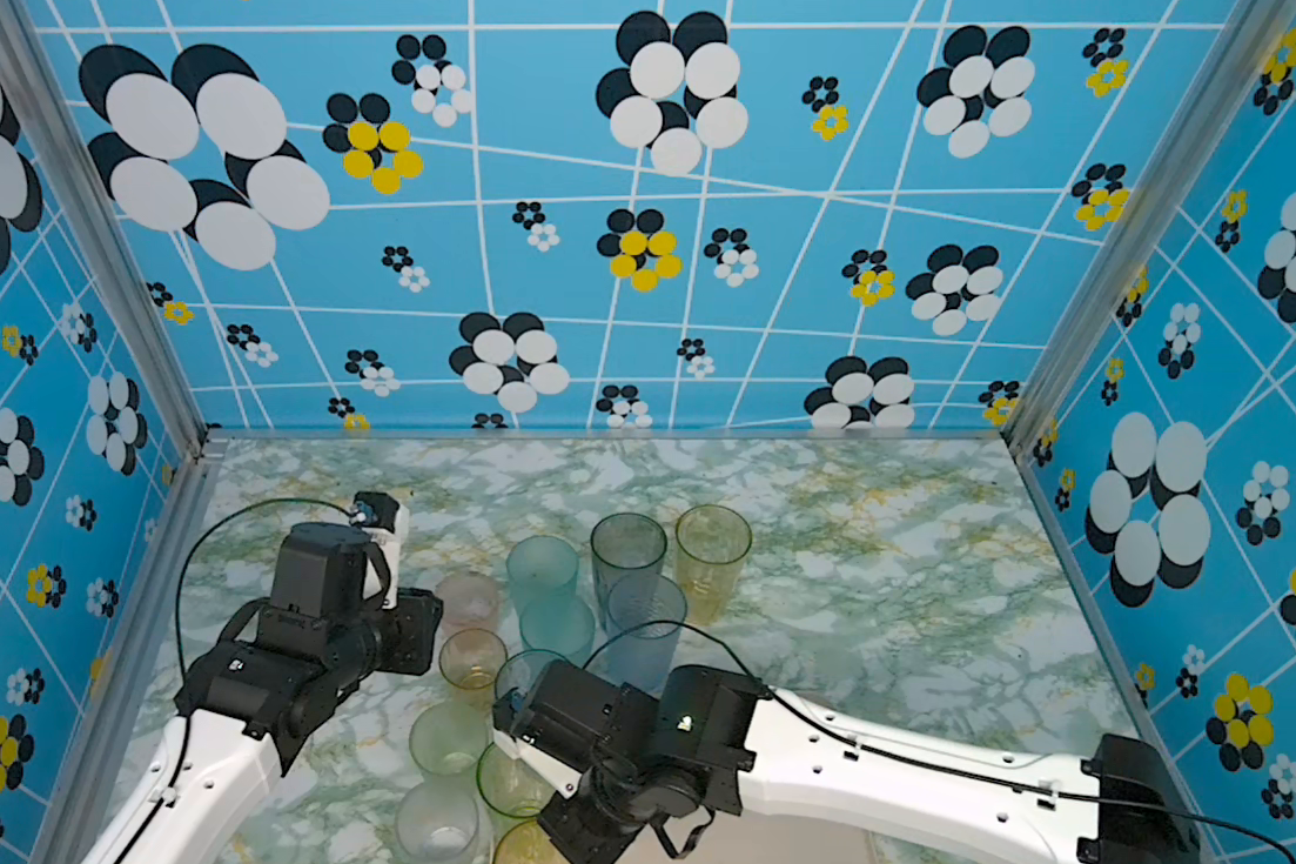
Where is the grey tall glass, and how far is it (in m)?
(624, 544), 0.980 m
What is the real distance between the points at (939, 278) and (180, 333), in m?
0.974
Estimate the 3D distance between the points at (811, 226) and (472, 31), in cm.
44.4
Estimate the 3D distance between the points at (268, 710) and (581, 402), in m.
0.796
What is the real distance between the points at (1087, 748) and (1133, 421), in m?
0.393
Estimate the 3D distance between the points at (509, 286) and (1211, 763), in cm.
94.5
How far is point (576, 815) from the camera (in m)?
0.655
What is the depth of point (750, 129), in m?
0.940
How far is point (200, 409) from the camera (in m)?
1.247
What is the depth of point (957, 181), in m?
0.975
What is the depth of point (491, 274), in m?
1.079
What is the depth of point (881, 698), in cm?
97.2
